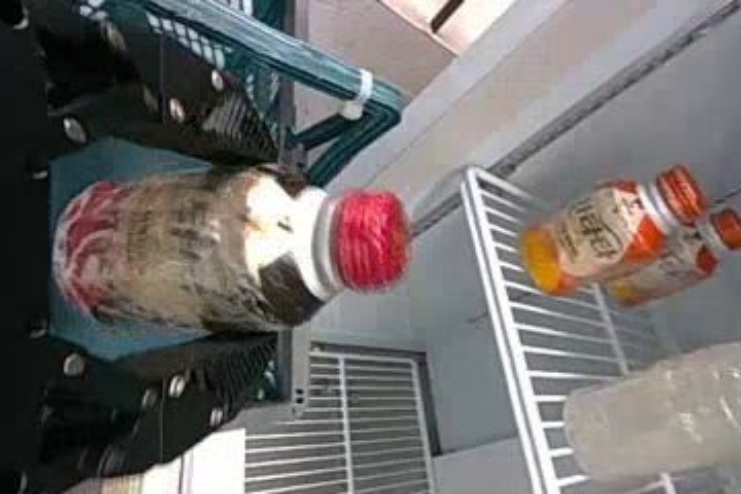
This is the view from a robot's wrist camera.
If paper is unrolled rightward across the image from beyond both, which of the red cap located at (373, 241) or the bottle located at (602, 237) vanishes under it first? the red cap
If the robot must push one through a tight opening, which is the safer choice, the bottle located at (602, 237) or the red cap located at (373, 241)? the red cap
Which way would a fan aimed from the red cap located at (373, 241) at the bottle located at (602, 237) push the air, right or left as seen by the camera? right
